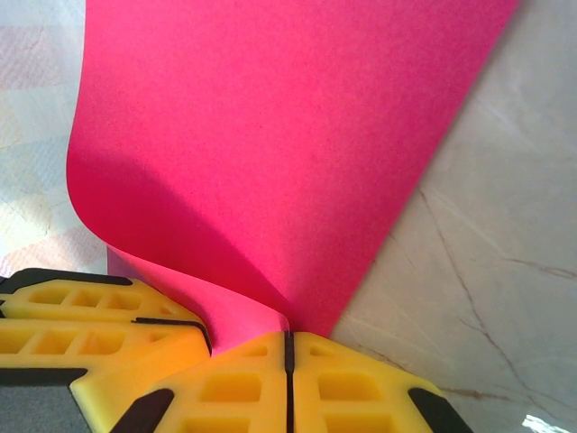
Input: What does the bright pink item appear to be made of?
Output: Paper or thin card
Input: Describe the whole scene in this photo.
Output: A bright pink sheet is curled over at one edge, with its lower tip at the yellow and black gripper fingers. It lies over a pale, marble-like surface with brownish veins on the right. On the left there is a light, pastel-checked surface, and part of a dark grey object shows in the bottom left corner.
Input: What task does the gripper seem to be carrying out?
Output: Folding or handling pink paper
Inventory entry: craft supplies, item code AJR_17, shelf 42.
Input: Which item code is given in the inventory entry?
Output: The item code given is AJR_17.
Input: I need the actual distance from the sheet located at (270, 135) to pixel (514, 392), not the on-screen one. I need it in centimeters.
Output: 6.6 centimetres.
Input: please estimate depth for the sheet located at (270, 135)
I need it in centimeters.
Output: 7.2 centimetres.
